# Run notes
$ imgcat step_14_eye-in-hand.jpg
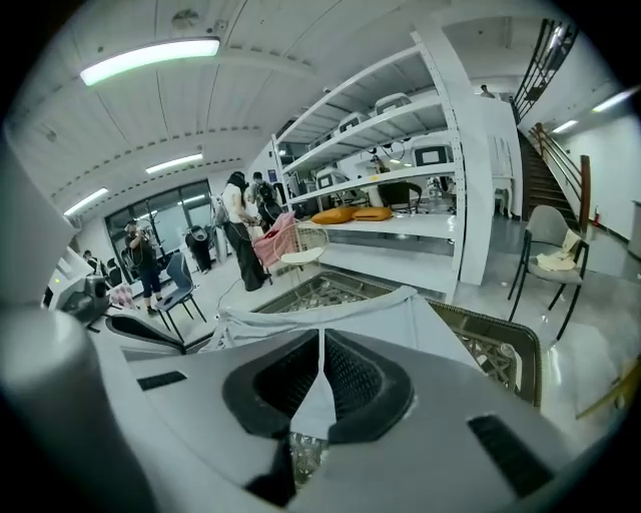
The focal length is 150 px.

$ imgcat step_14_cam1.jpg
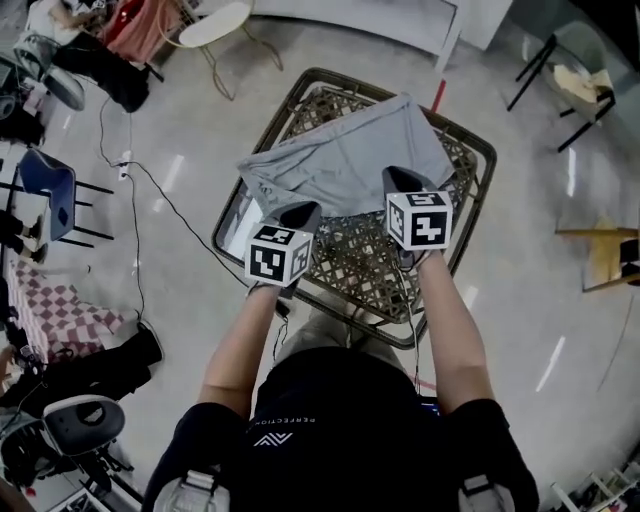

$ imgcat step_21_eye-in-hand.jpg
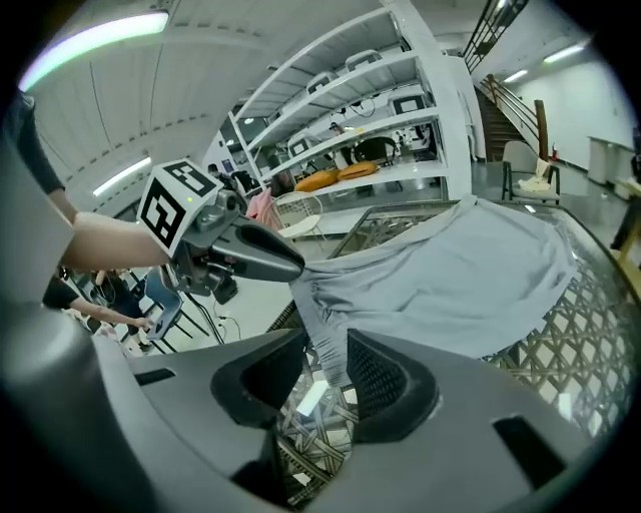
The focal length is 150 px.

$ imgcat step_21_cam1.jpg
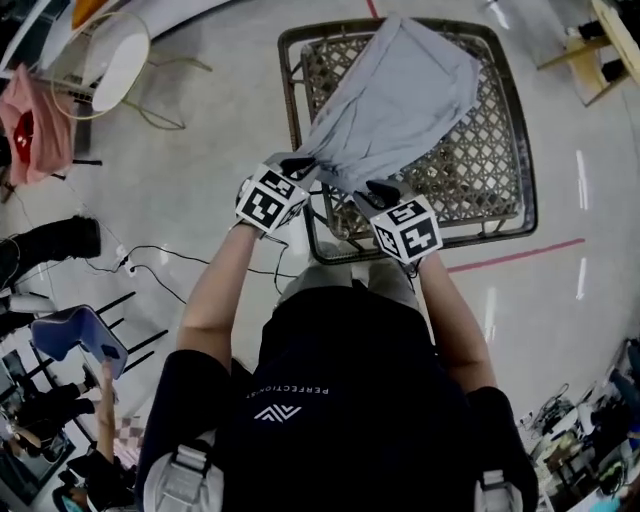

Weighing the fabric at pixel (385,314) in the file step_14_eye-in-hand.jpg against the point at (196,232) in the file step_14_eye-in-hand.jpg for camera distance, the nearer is the fabric at pixel (385,314) in the file step_14_eye-in-hand.jpg.
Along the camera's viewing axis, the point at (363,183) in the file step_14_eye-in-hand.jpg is 115cm out.
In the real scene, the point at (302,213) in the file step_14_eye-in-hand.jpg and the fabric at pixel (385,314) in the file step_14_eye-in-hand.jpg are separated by 484cm, point to point.
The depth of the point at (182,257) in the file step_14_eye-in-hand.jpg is 128cm.
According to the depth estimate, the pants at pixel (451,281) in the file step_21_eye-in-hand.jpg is 17cm from the camera.
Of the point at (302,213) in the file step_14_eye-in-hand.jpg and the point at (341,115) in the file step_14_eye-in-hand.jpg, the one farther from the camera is the point at (302,213) in the file step_14_eye-in-hand.jpg.
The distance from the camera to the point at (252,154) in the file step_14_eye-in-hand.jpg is 376cm.
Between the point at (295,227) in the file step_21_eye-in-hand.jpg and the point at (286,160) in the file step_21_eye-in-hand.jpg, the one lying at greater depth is the point at (286,160) in the file step_21_eye-in-hand.jpg.
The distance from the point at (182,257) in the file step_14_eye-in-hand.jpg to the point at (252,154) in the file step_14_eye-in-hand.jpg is 394cm.
